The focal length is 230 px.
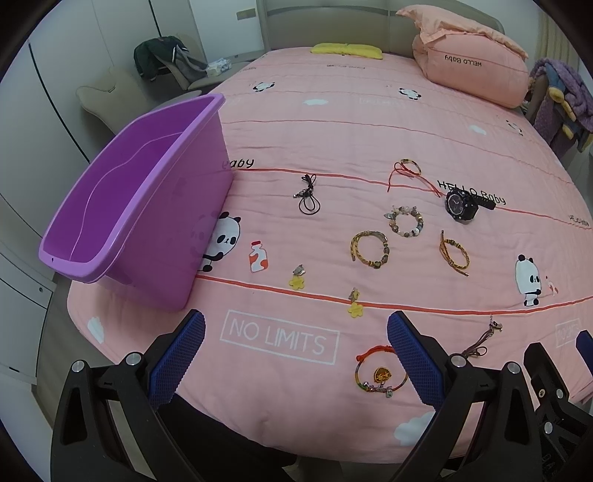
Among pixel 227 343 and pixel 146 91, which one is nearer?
pixel 227 343

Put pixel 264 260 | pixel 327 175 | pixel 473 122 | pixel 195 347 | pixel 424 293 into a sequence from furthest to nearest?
pixel 473 122 → pixel 327 175 → pixel 264 260 → pixel 424 293 → pixel 195 347

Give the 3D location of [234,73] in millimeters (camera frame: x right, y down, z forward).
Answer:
(-381, -1051, 1039)

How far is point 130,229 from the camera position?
0.167 meters

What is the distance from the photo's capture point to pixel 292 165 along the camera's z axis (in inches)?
17.55

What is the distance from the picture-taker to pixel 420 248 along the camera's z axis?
31.5cm

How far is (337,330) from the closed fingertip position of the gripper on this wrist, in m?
0.165

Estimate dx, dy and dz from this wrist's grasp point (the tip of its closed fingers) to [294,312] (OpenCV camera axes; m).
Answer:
(-0.003, 0.050, 0.158)

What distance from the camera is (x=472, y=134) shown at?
0.501m

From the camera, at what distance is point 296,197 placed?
1.302 feet

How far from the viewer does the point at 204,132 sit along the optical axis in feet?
0.938

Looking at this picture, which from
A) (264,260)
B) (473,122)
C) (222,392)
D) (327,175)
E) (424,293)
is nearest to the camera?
(222,392)

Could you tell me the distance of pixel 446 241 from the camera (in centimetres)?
31.5

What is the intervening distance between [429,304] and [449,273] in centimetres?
6.4

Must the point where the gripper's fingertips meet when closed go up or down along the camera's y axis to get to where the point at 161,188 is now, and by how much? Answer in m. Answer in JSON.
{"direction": "up", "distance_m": 0.101}

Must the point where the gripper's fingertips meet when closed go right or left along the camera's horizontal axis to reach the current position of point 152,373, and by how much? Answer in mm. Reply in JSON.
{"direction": "left", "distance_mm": 51}

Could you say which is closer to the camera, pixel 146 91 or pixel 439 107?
pixel 439 107

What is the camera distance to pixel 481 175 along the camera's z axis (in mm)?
399

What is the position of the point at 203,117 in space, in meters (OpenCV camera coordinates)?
(-0.129, -0.180, 0.256)

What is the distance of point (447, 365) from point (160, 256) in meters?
0.282

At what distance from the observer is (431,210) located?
35.7 cm

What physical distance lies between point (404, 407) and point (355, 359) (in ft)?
0.314

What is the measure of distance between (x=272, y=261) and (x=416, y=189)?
30.5 centimetres

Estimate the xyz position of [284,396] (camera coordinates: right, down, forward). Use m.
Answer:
(-0.015, 0.182, 0.235)

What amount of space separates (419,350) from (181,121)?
19.31 inches

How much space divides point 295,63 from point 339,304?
4.172 feet

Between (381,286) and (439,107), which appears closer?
(381,286)
